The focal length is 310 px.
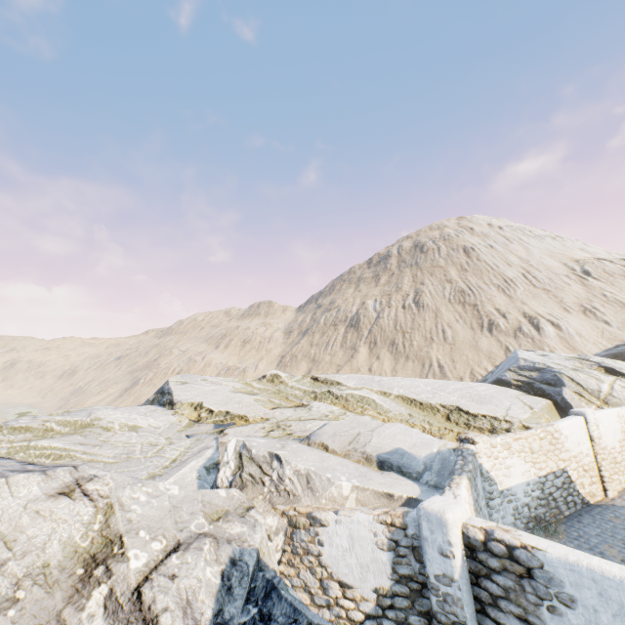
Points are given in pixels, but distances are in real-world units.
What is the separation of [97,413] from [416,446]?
1250 centimetres

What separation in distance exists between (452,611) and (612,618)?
84.9 inches

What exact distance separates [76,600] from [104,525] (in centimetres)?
94

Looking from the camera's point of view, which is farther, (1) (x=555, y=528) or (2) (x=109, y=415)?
(2) (x=109, y=415)

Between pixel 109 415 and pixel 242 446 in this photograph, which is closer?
pixel 242 446

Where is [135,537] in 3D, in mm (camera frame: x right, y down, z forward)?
(-2856, 3627, 5035)

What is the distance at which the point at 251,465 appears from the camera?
7.46 meters

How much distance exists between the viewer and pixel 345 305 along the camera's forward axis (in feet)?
256

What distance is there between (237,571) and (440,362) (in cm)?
4642

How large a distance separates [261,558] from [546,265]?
76537 millimetres

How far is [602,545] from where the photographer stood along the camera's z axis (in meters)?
9.21

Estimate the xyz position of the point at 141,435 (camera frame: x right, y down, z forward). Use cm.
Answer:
(-644, 461, 1175)

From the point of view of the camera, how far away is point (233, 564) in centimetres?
531

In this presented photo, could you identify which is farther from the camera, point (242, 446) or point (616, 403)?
point (616, 403)

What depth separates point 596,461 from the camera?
12406mm

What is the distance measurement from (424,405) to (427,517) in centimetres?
1137

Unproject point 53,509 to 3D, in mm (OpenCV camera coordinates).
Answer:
(-4126, 3131, 4973)

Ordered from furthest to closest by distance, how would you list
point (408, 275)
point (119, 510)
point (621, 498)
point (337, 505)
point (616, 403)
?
point (408, 275) → point (616, 403) → point (621, 498) → point (337, 505) → point (119, 510)

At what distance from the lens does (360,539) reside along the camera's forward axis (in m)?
6.04

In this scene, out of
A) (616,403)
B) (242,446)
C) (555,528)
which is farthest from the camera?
(616,403)

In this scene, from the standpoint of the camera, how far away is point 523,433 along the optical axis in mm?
11328

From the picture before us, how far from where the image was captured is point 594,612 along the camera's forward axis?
3.89 m

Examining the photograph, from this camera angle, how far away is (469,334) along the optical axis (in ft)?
167
